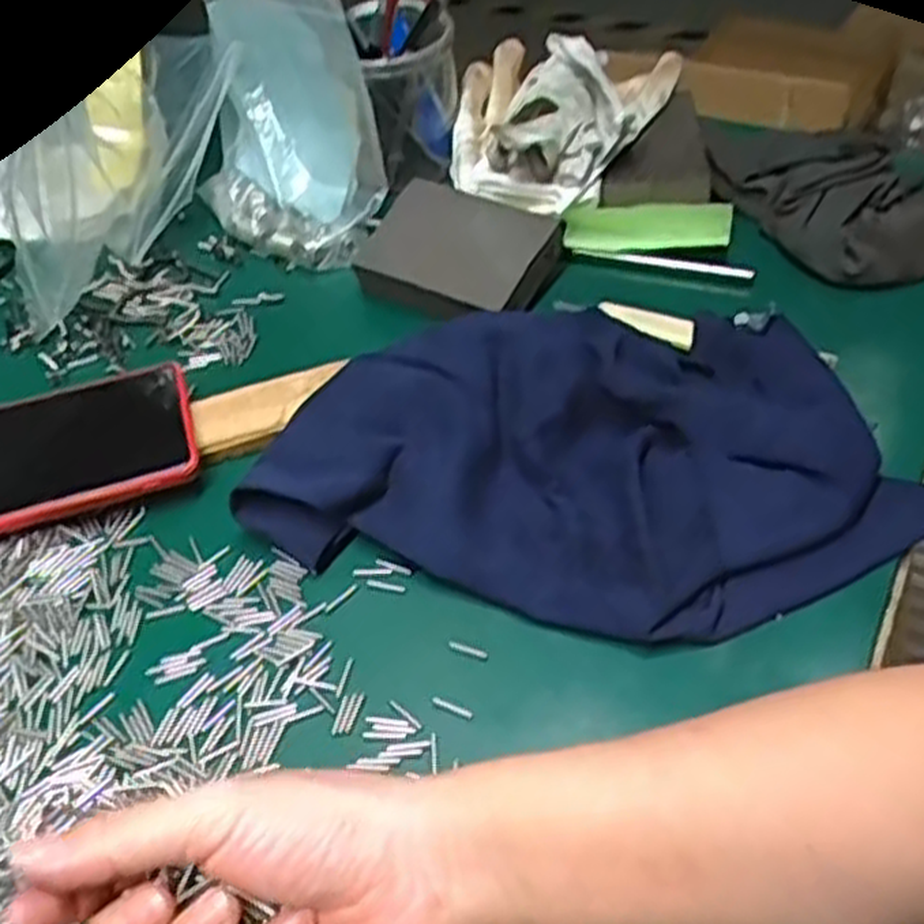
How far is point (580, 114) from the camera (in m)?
0.570
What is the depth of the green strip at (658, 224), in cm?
56.0
